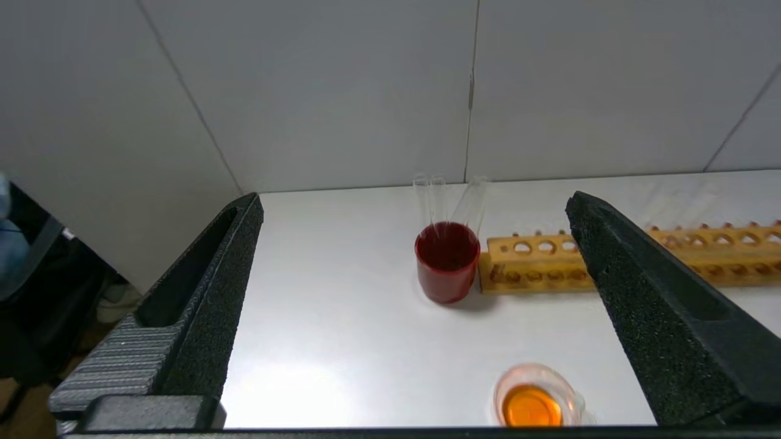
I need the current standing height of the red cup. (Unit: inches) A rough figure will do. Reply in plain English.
It stands 3 inches high.
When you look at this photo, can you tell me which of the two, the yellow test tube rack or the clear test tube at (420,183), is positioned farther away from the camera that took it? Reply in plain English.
the clear test tube
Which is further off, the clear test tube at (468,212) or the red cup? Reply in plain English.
Probably the clear test tube.
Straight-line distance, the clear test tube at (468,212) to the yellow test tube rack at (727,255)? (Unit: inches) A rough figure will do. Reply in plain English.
I get 13 inches.
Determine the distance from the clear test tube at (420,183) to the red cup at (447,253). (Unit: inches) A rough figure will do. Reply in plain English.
7 inches
